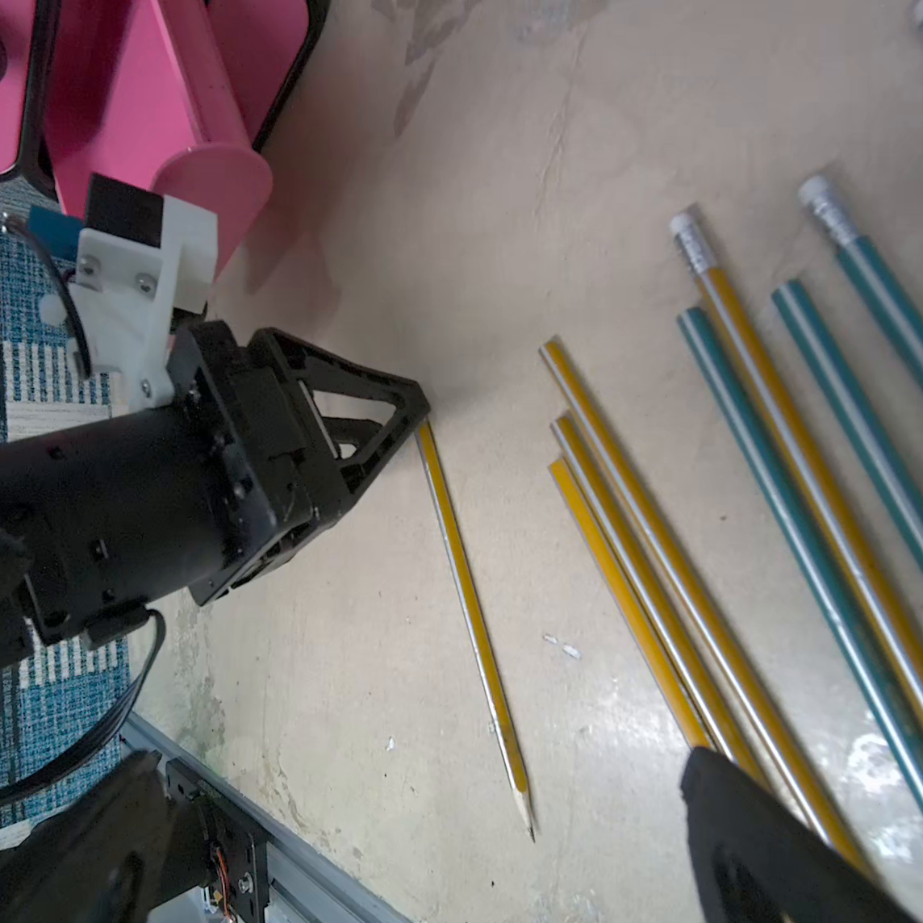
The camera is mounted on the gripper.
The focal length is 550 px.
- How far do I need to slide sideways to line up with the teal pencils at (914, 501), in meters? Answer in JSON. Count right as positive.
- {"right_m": 0.115}
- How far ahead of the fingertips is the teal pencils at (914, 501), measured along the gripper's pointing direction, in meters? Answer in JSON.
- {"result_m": 0.050}
